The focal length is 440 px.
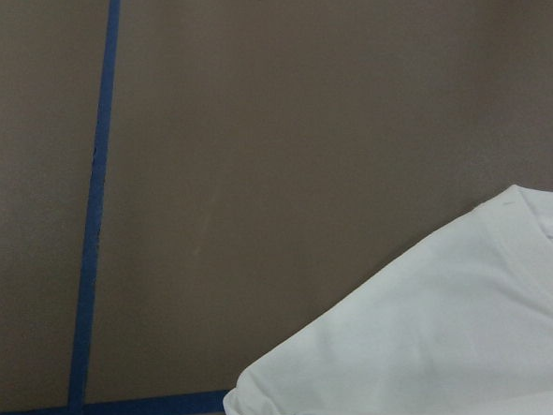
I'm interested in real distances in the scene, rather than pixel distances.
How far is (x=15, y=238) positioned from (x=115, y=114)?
10.6cm

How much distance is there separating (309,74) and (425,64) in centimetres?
7.8

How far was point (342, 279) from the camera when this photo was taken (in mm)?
237

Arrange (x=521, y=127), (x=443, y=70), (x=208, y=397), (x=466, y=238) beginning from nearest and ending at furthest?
1. (x=208, y=397)
2. (x=466, y=238)
3. (x=521, y=127)
4. (x=443, y=70)

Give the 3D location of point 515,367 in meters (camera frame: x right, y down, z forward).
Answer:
(0.114, 0.076, 0.208)

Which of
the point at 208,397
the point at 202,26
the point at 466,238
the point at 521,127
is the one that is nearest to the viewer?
the point at 208,397

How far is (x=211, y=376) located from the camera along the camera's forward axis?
0.730 feet

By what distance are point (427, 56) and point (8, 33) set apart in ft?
1.096

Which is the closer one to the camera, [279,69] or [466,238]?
[466,238]

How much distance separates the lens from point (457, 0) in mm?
317

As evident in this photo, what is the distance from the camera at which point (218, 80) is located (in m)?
0.310

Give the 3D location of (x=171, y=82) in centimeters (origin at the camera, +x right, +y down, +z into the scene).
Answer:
(-7.6, -9.0, 31.4)

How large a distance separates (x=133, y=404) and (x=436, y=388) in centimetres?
15.1

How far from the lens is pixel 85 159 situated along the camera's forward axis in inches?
11.55

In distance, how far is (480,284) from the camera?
228 mm

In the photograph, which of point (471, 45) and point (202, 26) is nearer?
point (471, 45)

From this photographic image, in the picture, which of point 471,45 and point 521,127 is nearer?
point 521,127

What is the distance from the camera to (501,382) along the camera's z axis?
0.206 metres

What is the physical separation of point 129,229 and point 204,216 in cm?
4.7

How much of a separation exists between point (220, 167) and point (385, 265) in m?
0.118

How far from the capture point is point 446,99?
0.920ft

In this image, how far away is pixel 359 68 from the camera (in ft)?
0.982

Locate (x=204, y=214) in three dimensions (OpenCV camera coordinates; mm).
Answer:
(-44, 4, 263)
